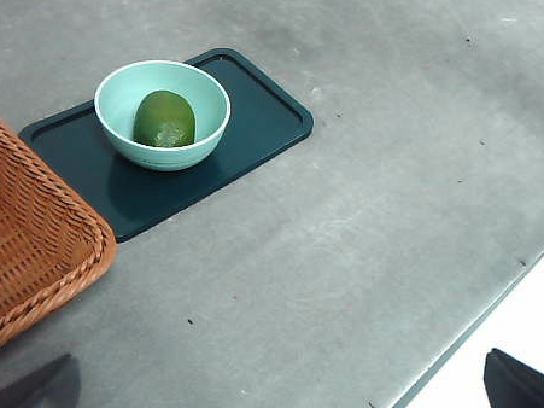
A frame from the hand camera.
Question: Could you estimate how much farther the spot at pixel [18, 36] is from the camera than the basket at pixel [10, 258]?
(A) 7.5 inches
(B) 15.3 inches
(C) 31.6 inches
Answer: (A)

